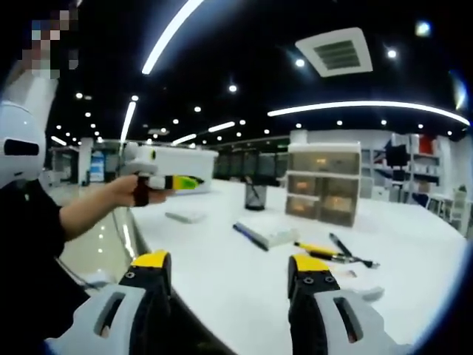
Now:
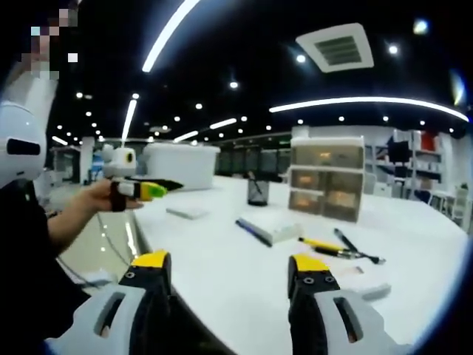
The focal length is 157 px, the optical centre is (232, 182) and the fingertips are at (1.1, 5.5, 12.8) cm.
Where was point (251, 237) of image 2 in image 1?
[248, 241]
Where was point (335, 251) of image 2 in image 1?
[329, 255]
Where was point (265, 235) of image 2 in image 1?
[262, 239]
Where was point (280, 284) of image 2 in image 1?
[279, 284]
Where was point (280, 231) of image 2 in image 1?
[276, 236]
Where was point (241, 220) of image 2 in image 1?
[238, 225]
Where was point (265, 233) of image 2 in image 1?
[262, 237]
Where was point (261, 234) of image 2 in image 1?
[257, 238]
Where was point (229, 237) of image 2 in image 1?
[226, 241]
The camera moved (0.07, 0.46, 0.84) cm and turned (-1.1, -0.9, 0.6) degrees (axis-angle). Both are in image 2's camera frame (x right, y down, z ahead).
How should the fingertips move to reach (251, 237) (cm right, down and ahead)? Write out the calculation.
In image 1: (248, 241)
Lens distortion: small
Without the rotation = (248, 241) rotated by (1.1, 0.9, -0.6) degrees = (251, 238)
Disparity in y = 238 - 237 = 1 px, too small to triangulate
Depth by eye ~ 29.4 cm
Right of the camera ~ 3.8 cm
Down from the camera ~ 10.7 cm
From the fingertips = (right, down, depth) - fingertips = (3.8, 10.7, 29.4) - (1.1, 5.5, 12.8) = (2.7, 5.2, 16.6) cm
Between the fingers? no
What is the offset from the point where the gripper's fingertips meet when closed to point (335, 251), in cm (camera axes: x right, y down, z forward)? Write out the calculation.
In image 1: (329, 255)
Lens distortion: too large to triangulate
Depth by eye ~ 20.1 cm
Right of the camera ~ 17.1 cm
Down from the camera ~ 11.3 cm
From the fingertips = (right, down, depth) - fingertips = (17.1, 11.3, 20.1) - (1.1, 5.5, 12.8) = (16.0, 5.8, 7.3) cm
Between the fingers? no
